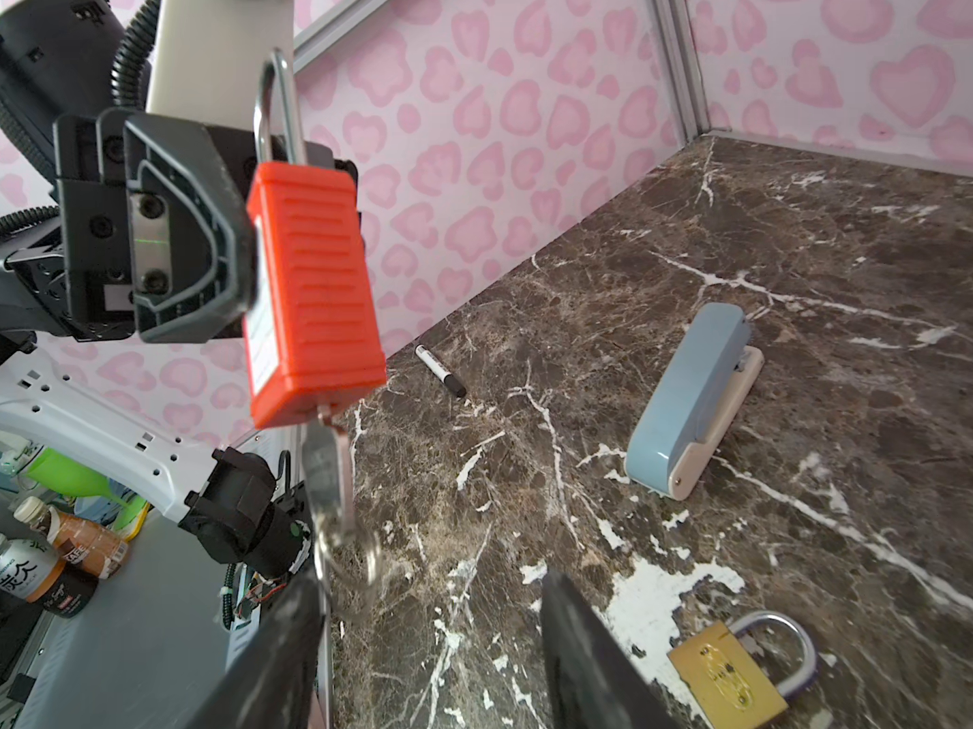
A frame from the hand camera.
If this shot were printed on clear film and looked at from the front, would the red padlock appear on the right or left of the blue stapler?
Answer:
Left
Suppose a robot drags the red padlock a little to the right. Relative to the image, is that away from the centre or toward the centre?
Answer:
Toward the centre
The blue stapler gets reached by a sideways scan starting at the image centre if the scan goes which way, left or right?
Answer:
Right
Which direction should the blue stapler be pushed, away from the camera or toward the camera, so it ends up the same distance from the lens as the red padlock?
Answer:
Toward the camera
